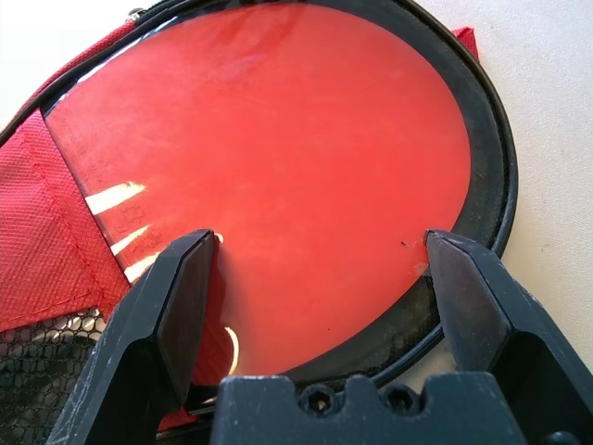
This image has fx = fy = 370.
The ping-pong paddle @ [278, 176] is how far from the spot at pixel [210, 237]? Roughly is fine. Approx. 4 cm
What's the camera's distance to the spot at pixel [32, 297]? Roughly is fine. Approx. 11 cm
How much distance separates the camera from the ping-pong paddle @ [278, 176]? Roughly is fine. Approx. 14 cm
What's the camera's distance to the spot at pixel [69, 348]? Roughly is fine. Approx. 11 cm
Report the point-to-point distance between the spot at pixel [69, 348] and the spot at pixel [564, 401]. Roughly is fine. Approx. 13 cm
What depth does the camera see the spot at pixel [210, 237] at? Roughly is fine. Approx. 12 cm
How much further from the camera does the spot at pixel [300, 376] appear to be than the spot at pixel [564, 401]? Roughly is fine. Approx. 5 cm
